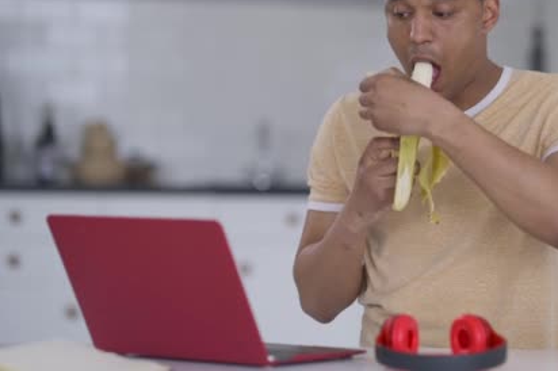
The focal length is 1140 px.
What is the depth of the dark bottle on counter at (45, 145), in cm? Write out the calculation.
Edges: (46, 105), (46, 185)
Physical size ~ 29.6 cm
Size in the image = 185 - 105 = 80 px
Distance = focal length * physical size / size in the image = 1140 * 29.6 / 80 = 421.8 cm
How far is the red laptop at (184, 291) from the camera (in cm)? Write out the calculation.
Edges: (47, 217), (360, 352)
Physical size ~ 38.4 cm
Size in the image = sqrt((360 - 47)**2 + (352 - 217)**2) = 341 px
Distance = focal length * physical size / size in the image = 1140 * 38.4 / 341 = 128.4 cm
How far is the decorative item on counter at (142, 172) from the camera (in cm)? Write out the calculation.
Edges: (139, 154), (139, 188)
Physical size ~ 12.5 cm
Size in the image = 188 - 154 = 34 px
Distance = focal length * physical size / size in the image = 1140 * 12.5 / 34 = 419.1 cm
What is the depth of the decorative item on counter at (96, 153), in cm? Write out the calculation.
Edges: (100, 121), (100, 186)
Physical size ~ 23.4 cm
Size in the image = 186 - 121 = 65 px
Distance = focal length * physical size / size in the image = 1140 * 23.4 / 65 = 410.4 cm
